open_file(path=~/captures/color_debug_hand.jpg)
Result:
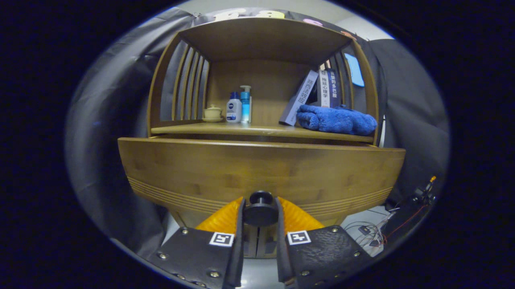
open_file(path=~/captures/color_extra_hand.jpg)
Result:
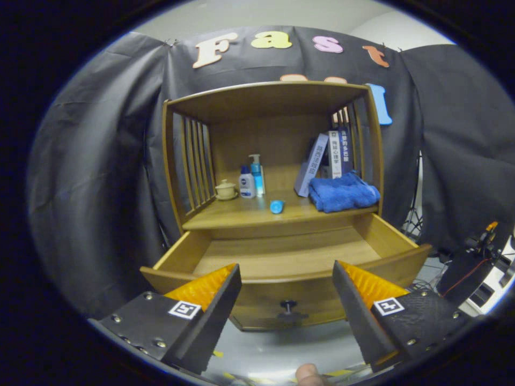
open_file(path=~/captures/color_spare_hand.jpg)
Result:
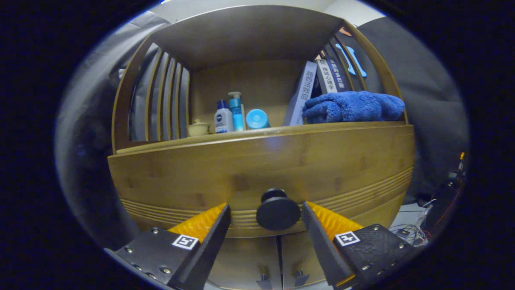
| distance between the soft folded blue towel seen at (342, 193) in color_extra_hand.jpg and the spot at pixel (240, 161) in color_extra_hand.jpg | 48 centimetres |
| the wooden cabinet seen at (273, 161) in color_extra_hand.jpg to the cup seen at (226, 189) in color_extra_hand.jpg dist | 24 centimetres |
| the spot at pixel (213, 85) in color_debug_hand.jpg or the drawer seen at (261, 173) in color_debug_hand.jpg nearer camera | the drawer seen at (261, 173) in color_debug_hand.jpg |
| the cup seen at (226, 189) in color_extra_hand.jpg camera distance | 67 centimetres |
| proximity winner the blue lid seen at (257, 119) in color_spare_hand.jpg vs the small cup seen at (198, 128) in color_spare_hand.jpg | the blue lid |
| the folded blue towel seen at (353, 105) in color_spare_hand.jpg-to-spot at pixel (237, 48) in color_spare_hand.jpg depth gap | 24 centimetres |
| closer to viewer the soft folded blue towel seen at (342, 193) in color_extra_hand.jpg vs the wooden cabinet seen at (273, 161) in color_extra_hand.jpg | the soft folded blue towel |
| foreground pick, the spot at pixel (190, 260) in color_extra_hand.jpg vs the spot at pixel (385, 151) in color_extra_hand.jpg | the spot at pixel (190, 260) in color_extra_hand.jpg |
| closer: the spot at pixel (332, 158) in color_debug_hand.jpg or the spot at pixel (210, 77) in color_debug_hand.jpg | the spot at pixel (332, 158) in color_debug_hand.jpg |
